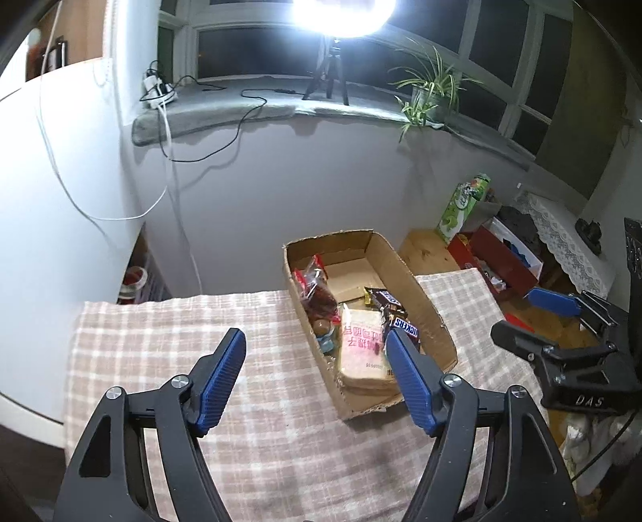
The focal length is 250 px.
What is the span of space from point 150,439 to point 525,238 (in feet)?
4.26

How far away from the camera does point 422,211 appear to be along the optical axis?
88.5 centimetres

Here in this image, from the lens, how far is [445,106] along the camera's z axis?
548mm

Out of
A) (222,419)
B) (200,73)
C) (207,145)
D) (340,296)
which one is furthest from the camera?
(200,73)

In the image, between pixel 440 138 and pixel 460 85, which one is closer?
pixel 440 138

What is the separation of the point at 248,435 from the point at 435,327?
0.937ft

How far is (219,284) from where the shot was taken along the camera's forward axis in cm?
92.6

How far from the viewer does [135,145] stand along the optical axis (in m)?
0.45

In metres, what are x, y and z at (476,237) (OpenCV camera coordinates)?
(0.580, -0.106, 0.759)

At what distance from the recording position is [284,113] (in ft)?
1.69

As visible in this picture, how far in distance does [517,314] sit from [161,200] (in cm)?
130.1

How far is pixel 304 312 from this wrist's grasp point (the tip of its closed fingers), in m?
0.16

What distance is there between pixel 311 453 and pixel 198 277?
0.78m

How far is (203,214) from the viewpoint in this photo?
67.8 cm

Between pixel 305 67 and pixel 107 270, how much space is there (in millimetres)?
1277

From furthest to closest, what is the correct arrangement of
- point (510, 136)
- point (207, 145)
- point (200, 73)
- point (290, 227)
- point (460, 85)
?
point (510, 136)
point (460, 85)
point (200, 73)
point (290, 227)
point (207, 145)

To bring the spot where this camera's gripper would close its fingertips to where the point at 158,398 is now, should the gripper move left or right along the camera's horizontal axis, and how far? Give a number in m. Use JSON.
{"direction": "left", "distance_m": 0.053}

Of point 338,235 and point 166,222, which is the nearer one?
point 338,235

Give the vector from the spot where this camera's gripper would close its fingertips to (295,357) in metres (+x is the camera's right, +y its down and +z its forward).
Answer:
(-0.028, 0.086, 0.183)

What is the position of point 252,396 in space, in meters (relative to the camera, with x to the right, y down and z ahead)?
(-0.079, 0.160, 0.270)

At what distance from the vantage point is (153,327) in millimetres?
303

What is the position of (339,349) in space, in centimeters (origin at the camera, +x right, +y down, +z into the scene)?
(2.8, 10.0, 29.1)

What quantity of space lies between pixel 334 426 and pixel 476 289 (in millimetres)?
392

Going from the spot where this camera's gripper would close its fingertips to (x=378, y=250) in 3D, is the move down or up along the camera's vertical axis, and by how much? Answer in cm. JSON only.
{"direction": "up", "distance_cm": 6.2}

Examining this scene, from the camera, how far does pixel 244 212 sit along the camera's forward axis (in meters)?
0.71

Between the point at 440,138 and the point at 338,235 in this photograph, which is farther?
the point at 440,138

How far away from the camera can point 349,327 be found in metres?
0.30
